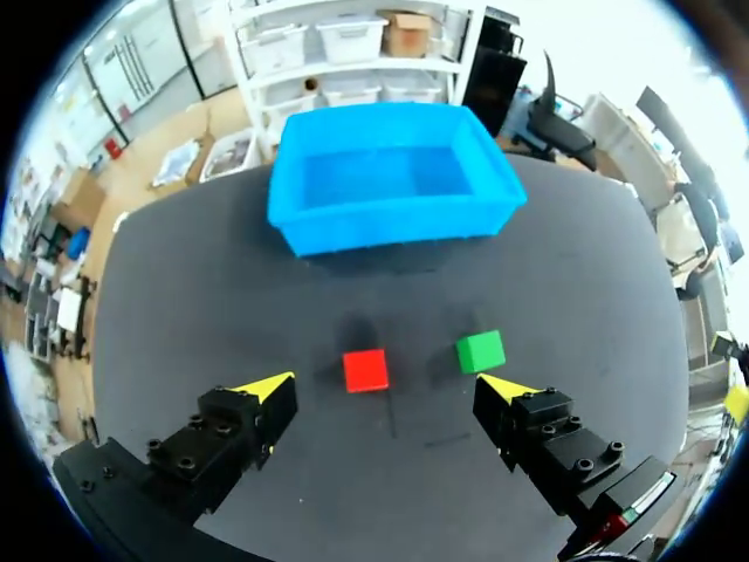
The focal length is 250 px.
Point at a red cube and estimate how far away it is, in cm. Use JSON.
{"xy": [365, 370], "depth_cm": 17.7}
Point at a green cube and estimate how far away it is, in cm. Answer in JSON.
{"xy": [480, 349], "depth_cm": 18.6}
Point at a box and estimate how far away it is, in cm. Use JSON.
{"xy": [392, 176], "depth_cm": 28.0}
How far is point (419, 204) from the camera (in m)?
0.184
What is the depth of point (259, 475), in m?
0.158
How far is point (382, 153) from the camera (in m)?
0.292
